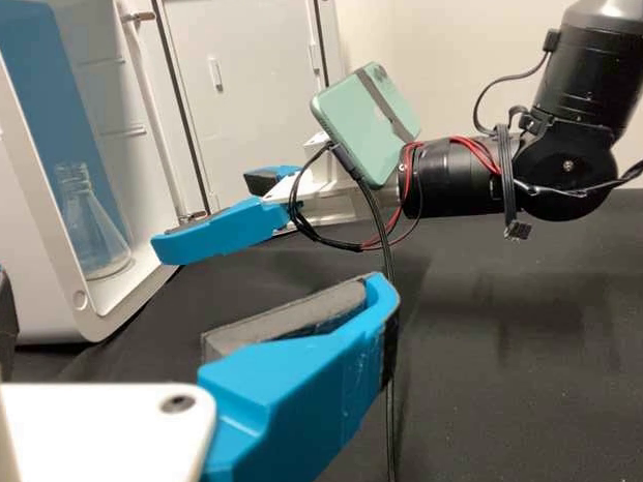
Question: Please report the distance between the lens and the open door at (260, 95).
Answer: 25.9 inches.

Question: What distance is there between the open door at (260, 95) and the flask at (88, 223)?
Answer: 11.3 inches.

Question: Please tell me the depth of the spot at (452, 350) as seen from the camera.
Answer: 15.1 inches.

Question: How far apart are the spot at (621, 250) and the spot at (466, 329) in real space, point to point?
Answer: 8.9 inches.

Question: Find the depth of the spot at (466, 329).
Answer: 16.1 inches.

Question: Find the depth of the flask at (88, 223).
Answer: 23.5 inches.

Question: how much further back is the spot at (621, 250) compared to the spot at (521, 450)
Answer: 8.7 inches.

Question: Figure out the depth difference between the spot at (207, 38) and the closer spot at (498, 363)
Answer: 10.3 inches.

